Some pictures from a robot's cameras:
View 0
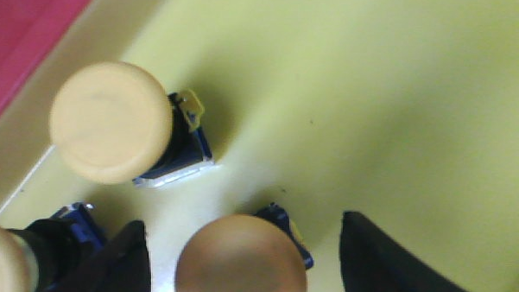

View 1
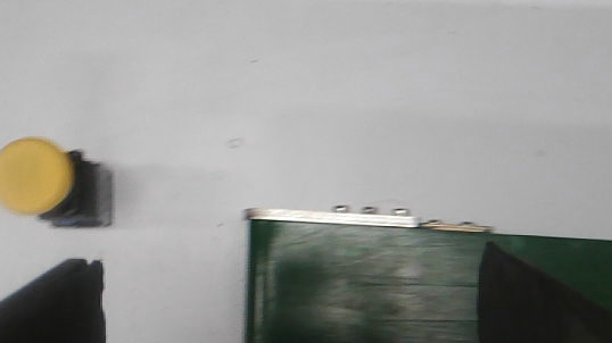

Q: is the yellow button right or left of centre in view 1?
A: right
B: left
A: B
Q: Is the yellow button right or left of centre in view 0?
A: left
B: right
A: A
